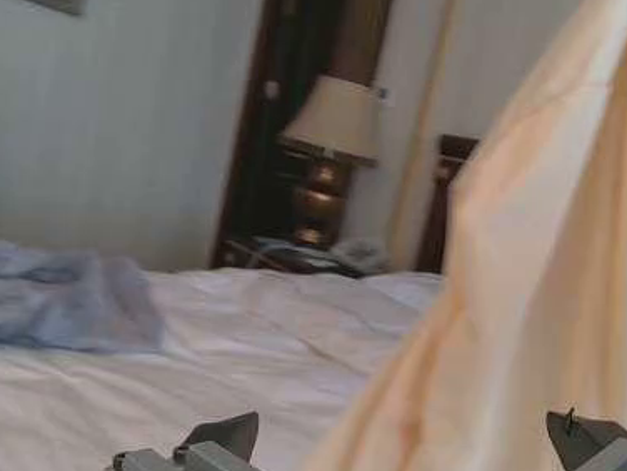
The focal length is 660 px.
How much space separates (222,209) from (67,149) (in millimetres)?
926

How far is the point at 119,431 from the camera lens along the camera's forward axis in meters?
0.87

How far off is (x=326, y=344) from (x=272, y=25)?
2.84 metres

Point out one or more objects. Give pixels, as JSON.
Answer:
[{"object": "cloth", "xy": [566, 269]}]

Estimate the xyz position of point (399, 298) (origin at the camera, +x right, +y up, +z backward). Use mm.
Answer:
(278, -202, -2094)

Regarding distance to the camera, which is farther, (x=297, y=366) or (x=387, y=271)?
(x=387, y=271)

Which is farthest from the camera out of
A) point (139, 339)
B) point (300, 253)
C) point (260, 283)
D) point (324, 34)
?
point (324, 34)

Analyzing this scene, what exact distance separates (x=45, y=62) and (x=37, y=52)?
5.6 cm

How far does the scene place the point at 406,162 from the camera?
9.208 ft

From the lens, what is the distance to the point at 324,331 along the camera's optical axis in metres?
1.46

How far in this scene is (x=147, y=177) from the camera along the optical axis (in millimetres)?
3787

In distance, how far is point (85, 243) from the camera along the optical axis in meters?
3.66

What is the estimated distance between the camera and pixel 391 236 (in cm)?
282.9

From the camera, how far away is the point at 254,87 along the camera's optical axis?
3.90 m

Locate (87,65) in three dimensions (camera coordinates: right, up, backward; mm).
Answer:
(-1134, 851, -3477)

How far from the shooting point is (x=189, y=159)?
390.2 centimetres

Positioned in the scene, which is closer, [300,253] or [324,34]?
[300,253]

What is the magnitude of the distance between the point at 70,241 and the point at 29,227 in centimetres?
21.7
